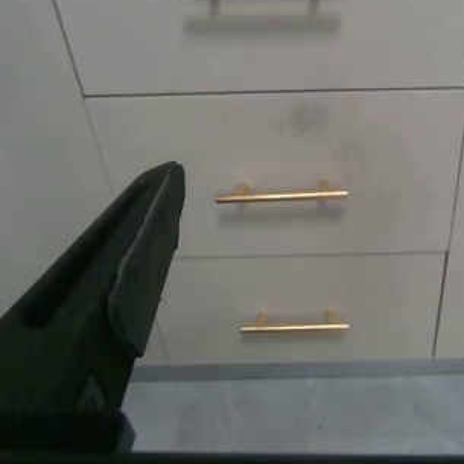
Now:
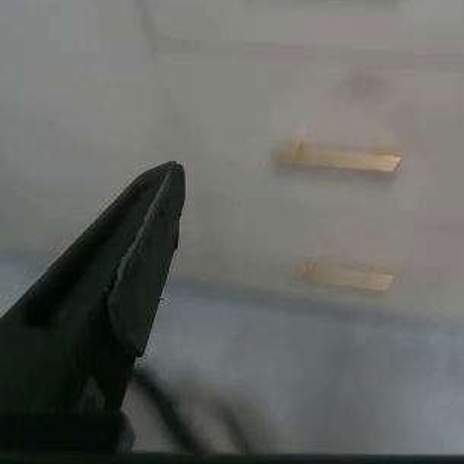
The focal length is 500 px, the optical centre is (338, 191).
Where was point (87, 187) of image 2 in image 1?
out of view
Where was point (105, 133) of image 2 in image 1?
[21, 203]
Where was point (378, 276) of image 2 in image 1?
[331, 323]
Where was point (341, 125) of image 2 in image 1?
[285, 163]
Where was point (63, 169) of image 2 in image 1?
out of view
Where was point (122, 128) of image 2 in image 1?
[42, 195]
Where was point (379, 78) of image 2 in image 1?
[321, 110]
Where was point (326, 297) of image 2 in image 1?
[277, 359]
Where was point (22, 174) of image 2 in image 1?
out of view
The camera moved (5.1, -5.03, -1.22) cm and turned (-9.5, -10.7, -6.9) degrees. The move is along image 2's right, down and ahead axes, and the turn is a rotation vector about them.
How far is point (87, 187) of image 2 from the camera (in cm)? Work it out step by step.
In image 1: out of view, so can't triangulate
Depth ≈ 74.9 cm
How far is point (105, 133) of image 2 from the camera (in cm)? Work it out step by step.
In image 1: (21, 203)
Lens distortion: small
With the camera's turn undone = (21, 203) rotated by (9.5, 10.7, 6.9) degrees = (141, 92)
Disparity in y = 92 - 133 = -41 px
Pixels from centre = 92 - 191 = -99 px
Depth = (focal length * move down - pixels from centre * move ahead) / disparity = (500 * (-5.03) - (-99) * (-1.22)) / (-41) = (-2515 - 120.78) / (-41) = -2635.78 / (-41) = 64.3 cm
